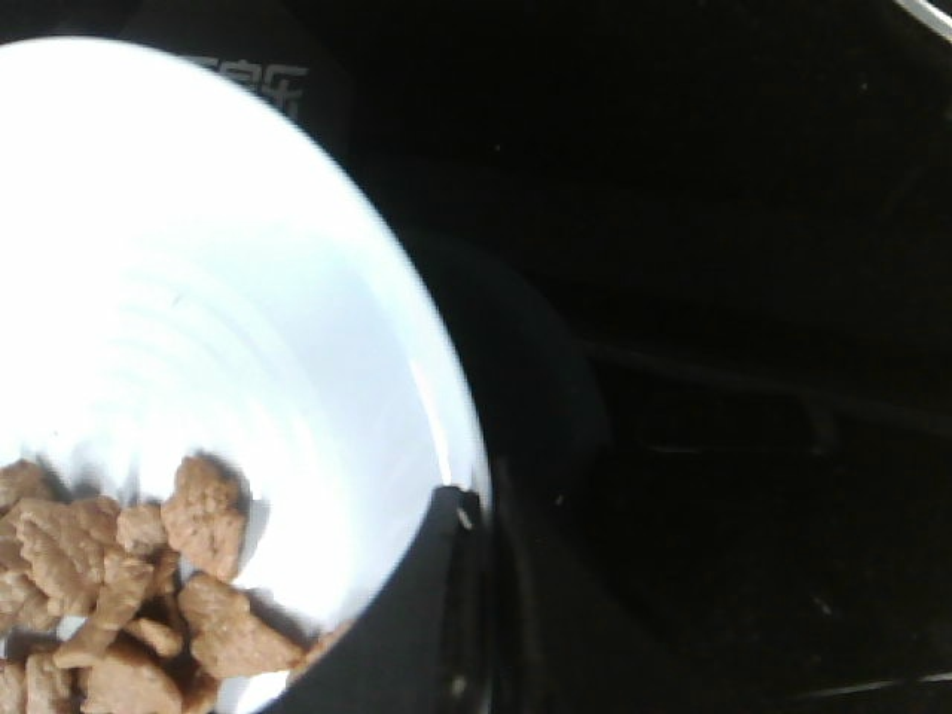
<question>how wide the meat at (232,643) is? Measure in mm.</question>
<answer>12 millimetres</answer>
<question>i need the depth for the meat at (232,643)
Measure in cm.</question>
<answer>13.2 centimetres</answer>
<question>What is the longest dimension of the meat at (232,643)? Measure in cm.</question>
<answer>2.3 centimetres</answer>
